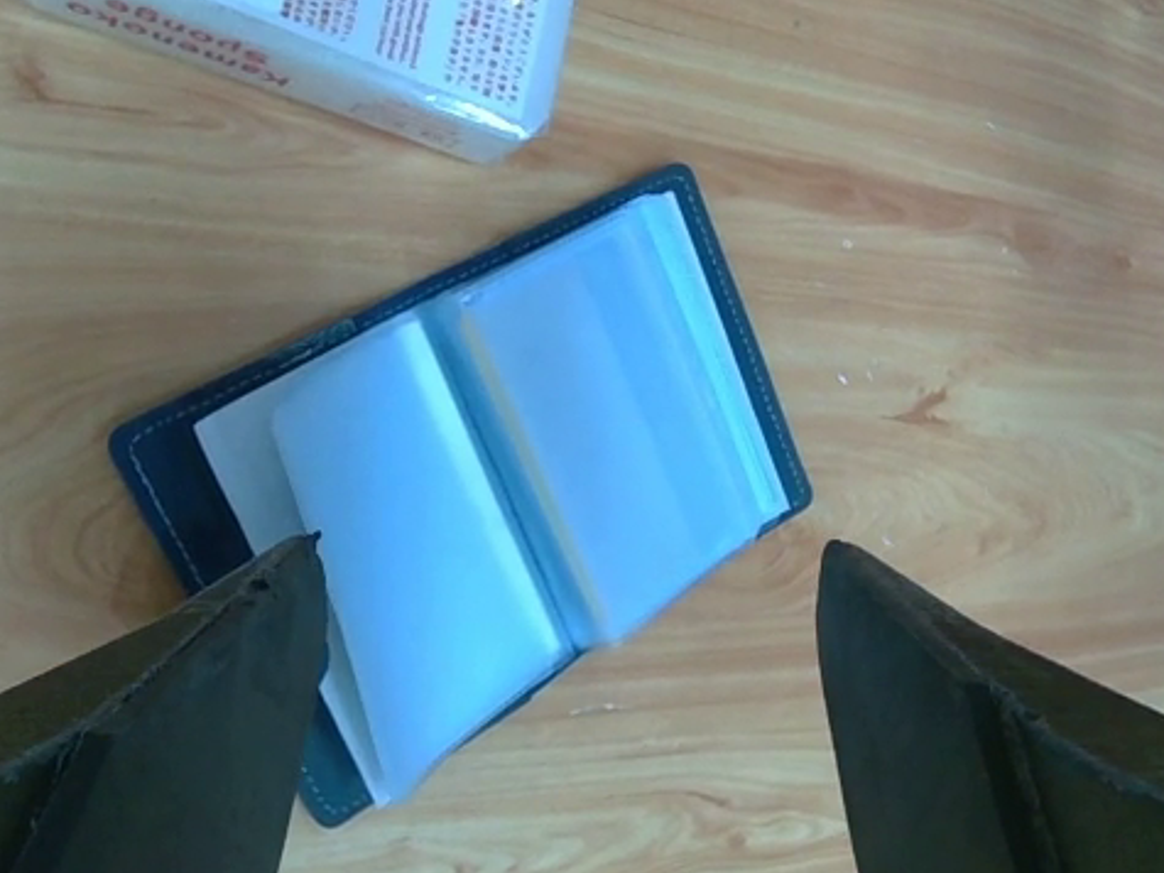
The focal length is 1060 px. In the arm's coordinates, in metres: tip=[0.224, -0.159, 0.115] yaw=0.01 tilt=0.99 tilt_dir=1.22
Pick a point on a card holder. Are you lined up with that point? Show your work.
Card holder: pixel (532, 408)
Where the gripper would land if lowered vertically: (366, 515)
Gap right in the image: about 0.040 m
Gap up in the image: about 0.025 m
Image right, in the arm's axes = (cos(yaw), sin(yaw)) = (cos(0.01), sin(0.01)) = (1.000, 0.010)
Image up, in the arm's axes = (-sin(yaw), cos(yaw)) = (-0.010, 1.000)
Move = gap right * image right + gap up * image up = 0.040 * (1.000, 0.010) + 0.025 * (-0.010, 1.000) = (0.040, 0.025) m
Goal = tip + move = (0.224, -0.159) + (0.040, 0.025) = (0.264, -0.134) m
Length of the move = sqrt(0.040^2 + 0.025^2) = 0.047 m
Lined up (within 0.02 m)? 0.047 >= 0.02, so no
